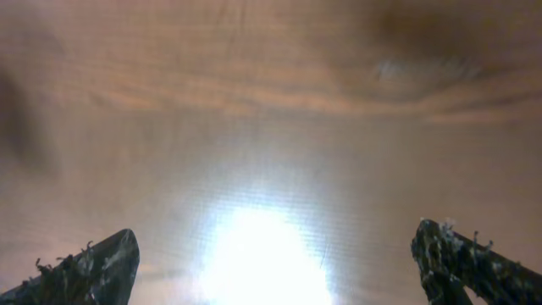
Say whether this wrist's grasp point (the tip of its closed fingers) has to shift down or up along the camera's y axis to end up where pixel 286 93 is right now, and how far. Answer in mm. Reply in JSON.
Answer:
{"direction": "up", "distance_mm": 90}

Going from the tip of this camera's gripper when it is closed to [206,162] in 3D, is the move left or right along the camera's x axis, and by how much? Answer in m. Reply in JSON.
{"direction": "left", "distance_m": 0.064}

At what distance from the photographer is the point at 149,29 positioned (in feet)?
0.936

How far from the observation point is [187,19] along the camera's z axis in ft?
0.905

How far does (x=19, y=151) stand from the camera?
0.336 m

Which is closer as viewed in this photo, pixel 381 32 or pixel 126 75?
pixel 381 32

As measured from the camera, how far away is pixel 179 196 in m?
0.295

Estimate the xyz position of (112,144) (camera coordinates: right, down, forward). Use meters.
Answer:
(-0.175, -0.008, 0.307)

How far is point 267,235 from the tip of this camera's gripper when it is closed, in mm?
190

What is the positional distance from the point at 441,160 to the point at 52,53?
0.424m

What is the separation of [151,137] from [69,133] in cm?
10.9

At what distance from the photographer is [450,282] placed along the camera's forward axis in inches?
3.09

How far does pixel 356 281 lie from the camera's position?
262mm

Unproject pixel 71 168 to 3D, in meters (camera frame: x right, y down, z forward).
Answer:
(-0.232, 0.020, 0.322)

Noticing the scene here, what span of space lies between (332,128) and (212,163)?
12.5cm

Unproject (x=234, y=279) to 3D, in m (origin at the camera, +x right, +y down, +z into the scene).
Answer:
(-0.036, 0.135, 0.289)

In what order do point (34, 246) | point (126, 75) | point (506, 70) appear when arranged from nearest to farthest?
point (506, 70)
point (126, 75)
point (34, 246)

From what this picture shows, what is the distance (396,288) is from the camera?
0.255 meters

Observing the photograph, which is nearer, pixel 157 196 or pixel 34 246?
pixel 157 196

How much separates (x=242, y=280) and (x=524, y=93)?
0.999ft

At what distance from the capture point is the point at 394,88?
242 mm

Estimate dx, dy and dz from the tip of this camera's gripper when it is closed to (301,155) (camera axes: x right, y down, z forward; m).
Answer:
(0.032, -0.031, 0.169)

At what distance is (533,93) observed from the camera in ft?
0.723

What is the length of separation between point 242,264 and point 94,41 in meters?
0.291

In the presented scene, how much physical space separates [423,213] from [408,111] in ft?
0.304

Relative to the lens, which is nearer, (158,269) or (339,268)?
(339,268)

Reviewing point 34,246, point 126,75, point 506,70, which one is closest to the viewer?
point 506,70
